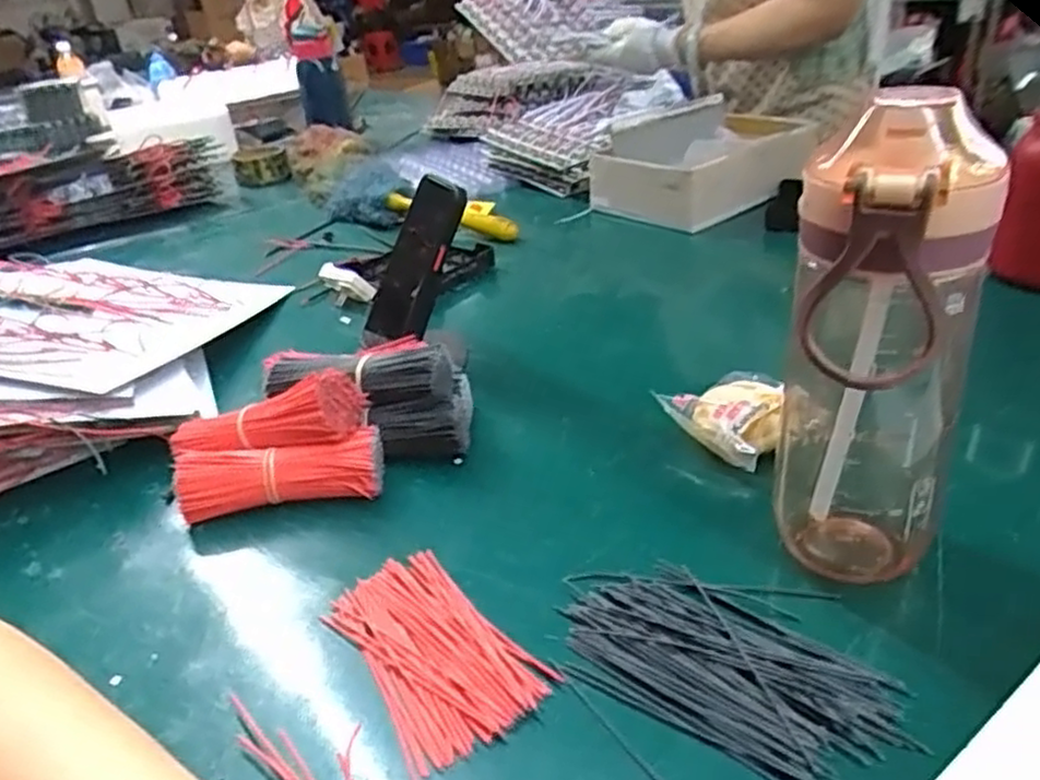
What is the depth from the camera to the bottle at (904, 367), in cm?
32.9
